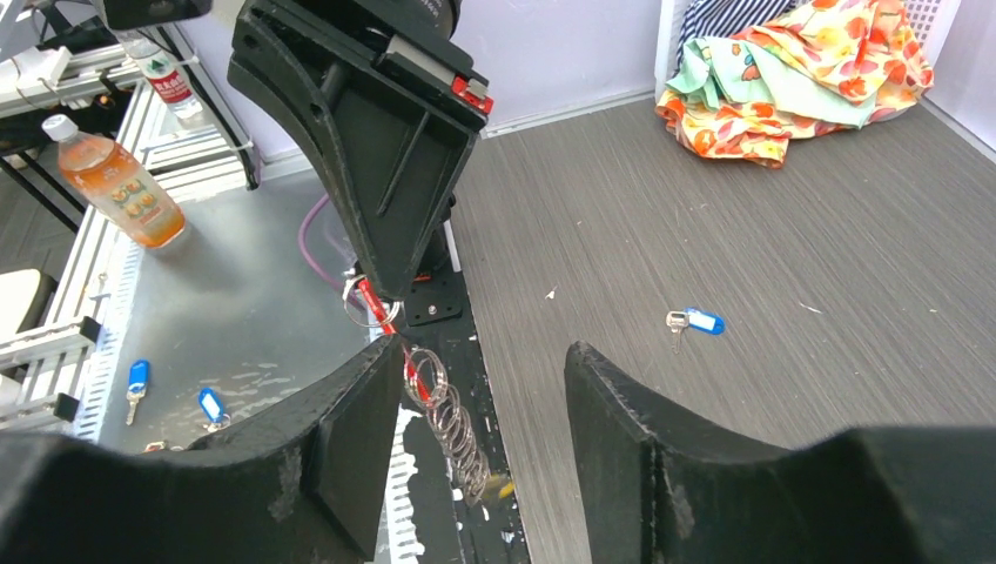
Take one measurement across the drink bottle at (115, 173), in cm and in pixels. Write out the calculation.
True span: about 8.3 cm
Edges: (89, 202), (133, 156)
Span in pixels = sqrt((133 - 89)^2 + (202 - 156)^2) = 64 px
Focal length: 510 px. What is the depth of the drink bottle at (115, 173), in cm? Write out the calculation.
Depth = focal length * true span / span in pixels = 510 * 8.3 / 64 = 66.1 cm
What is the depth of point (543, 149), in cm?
77.8
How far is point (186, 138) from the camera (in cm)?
92.1
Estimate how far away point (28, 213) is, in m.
2.14
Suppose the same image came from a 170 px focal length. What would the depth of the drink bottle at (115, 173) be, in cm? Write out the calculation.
Depth = focal length * true span / span in pixels = 170 * 8.3 / 64 = 22.0 cm
